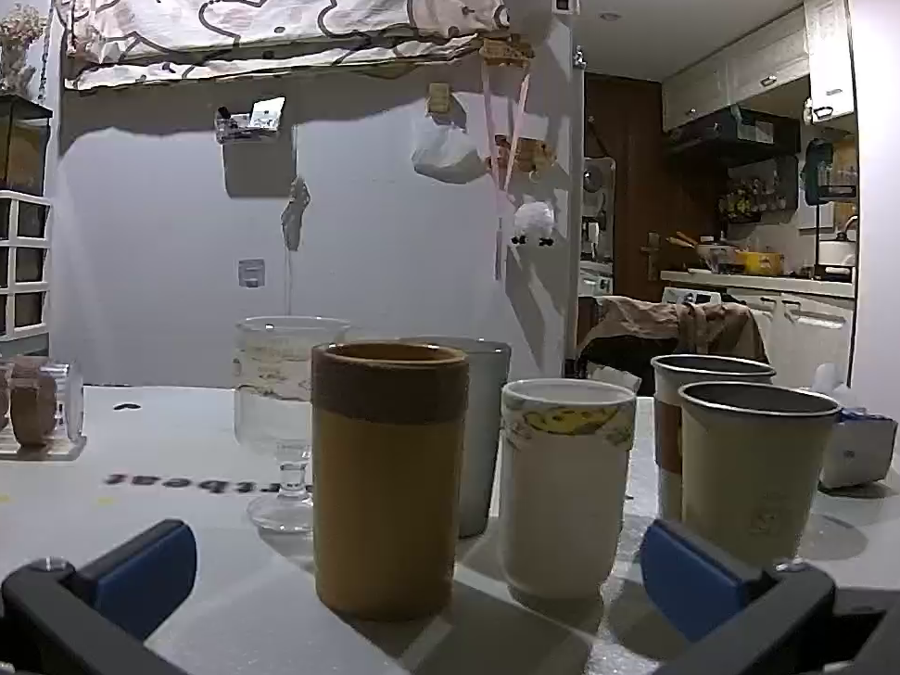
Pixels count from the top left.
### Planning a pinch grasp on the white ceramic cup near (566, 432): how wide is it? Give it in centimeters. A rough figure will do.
About 6 centimeters, judging by the image.

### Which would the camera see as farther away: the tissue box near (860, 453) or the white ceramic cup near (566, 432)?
The tissue box is further away.

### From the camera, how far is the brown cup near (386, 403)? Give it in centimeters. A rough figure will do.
28 centimeters.

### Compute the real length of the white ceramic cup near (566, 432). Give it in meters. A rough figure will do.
close to 0.11 meters

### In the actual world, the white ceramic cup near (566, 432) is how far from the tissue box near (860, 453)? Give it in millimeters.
That's roughly 327 millimeters.

